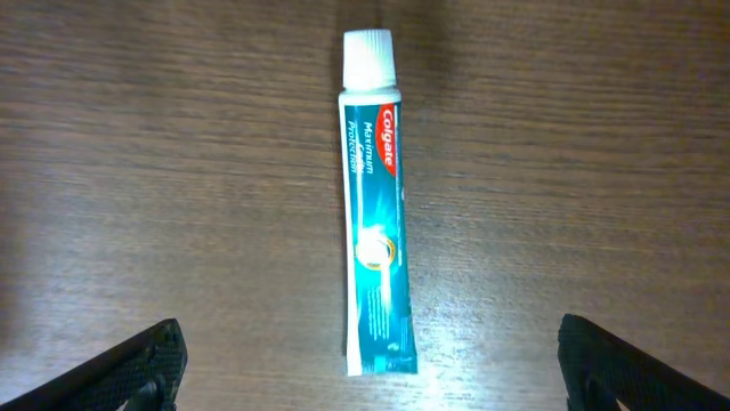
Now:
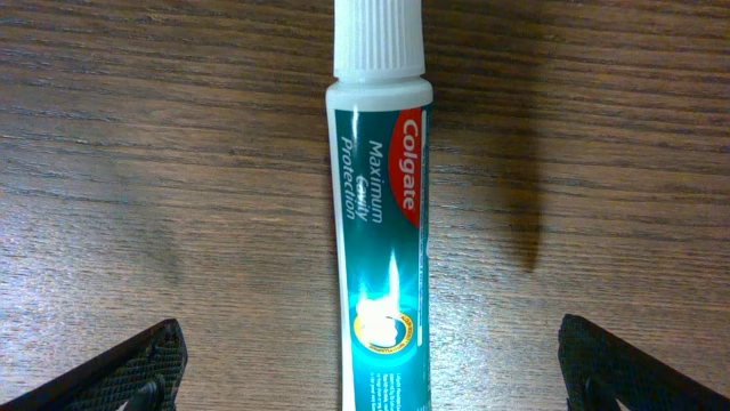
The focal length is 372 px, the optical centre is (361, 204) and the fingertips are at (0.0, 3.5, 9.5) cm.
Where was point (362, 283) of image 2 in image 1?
[360, 216]
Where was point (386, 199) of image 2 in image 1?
[374, 157]
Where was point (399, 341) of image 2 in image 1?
[386, 260]
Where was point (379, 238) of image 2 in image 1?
[371, 183]
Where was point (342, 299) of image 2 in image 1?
[348, 235]
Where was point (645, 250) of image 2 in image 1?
[554, 205]
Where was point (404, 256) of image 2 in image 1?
[388, 195]
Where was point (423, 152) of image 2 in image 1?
[396, 129]
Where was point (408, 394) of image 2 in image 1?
[395, 304]
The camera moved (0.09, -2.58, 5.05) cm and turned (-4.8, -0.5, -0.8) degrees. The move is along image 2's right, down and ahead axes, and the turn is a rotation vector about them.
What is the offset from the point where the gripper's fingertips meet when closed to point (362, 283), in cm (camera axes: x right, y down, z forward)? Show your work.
Match in image 1: (360, 216)
Lens distortion: small
Without the rotation = (360, 216) rotated by (4.8, 0.5, 0.8) degrees = (363, 185)
Shift in y = 185 - 283 = -98 px
Pixels from centre = 185 - 204 = -19 px
Depth = (focal length · move down - pixels from centre · move ahead) / shift = (372 · (-2.58) - (-19) · 5.05) / (-98) = (-959.76 - (-95.95)) / (-98) = -863.81 / (-98) = 8.8 cm
Right of the camera = (x - centre x) · depth / focal length = (362 - 361) · 8.8 / 372 = 0.0 cm
Down from the camera = (y - centre y) · depth / focal length = (283 - 204) · 8.8 / 372 = 1.9 cm
Offset = (right, down, depth) - fingertips = (0.0, 1.9, 8.8) - (0.0, 3.5, 9.5) = (0.0, -1.6, -0.7) cm
Would the fingertips close on that exact spot? maybe
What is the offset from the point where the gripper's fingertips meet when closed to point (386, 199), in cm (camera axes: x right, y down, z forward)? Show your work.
Match in image 1: (374, 157)
Lens distortion: small
Without the rotation = (374, 157) rotated by (4.8, 0.5, 0.8) degrees = (378, 125)
Shift in y = 125 - 199 = -74 px
Pixels from centre = 125 - 204 = -79 px
Depth = (focal length · move down - pixels from centre · move ahead) / shift = (372 · (-2.58) - (-79) · 5.05) / (-74) = (-959.76 - (-398.95)) / (-74) = -560.81 / (-74) = 7.6 cm
Right of the camera = (x - centre x) · depth / focal length = (386 - 361) · 7.6 / 372 = 0.5 cm
Down from the camera = (y - centre y) · depth / focal length = (199 - 204) · 7.6 / 372 = -0.1 cm
Offset = (right, down, depth) - fingertips = (0.5, -0.1, 7.6) - (0.0, 3.5, 9.5) = (0.5, -3.6, -1.9) cm
Would the fingertips close on that exact spot? no
